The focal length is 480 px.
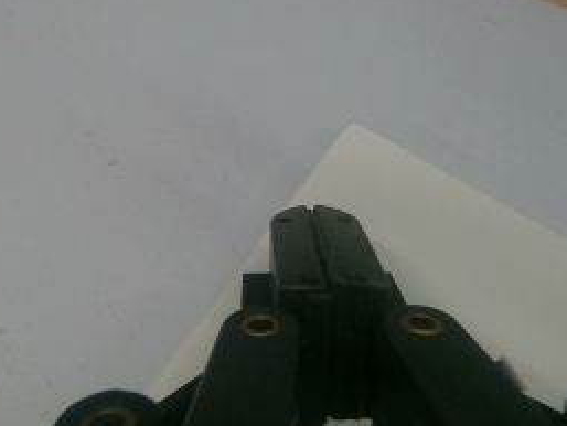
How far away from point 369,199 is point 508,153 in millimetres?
73

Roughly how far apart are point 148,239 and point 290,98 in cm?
7.4

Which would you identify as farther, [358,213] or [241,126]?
[241,126]

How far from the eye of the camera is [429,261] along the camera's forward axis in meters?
0.126

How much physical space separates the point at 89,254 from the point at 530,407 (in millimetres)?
123

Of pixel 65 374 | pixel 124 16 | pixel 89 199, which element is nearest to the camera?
pixel 65 374

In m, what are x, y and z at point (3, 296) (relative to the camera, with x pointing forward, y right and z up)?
(0.134, -0.081, -0.024)

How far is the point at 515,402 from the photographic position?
0.056 m

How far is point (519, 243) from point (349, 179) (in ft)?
0.158

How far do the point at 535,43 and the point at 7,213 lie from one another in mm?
210

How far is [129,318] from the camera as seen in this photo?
0.135m

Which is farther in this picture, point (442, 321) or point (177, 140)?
point (177, 140)

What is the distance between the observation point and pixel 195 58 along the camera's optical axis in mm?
182

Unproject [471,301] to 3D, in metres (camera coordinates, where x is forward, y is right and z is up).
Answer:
(0.122, 0.047, -0.022)

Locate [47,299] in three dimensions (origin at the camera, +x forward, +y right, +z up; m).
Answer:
(0.135, -0.069, -0.025)

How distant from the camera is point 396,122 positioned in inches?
6.97

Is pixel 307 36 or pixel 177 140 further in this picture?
pixel 307 36

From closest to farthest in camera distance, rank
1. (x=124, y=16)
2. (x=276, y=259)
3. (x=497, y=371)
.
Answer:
1. (x=497, y=371)
2. (x=276, y=259)
3. (x=124, y=16)

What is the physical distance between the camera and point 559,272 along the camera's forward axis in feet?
0.420

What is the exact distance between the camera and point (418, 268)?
0.408 ft

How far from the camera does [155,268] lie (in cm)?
14.3

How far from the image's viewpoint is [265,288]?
3.49 inches
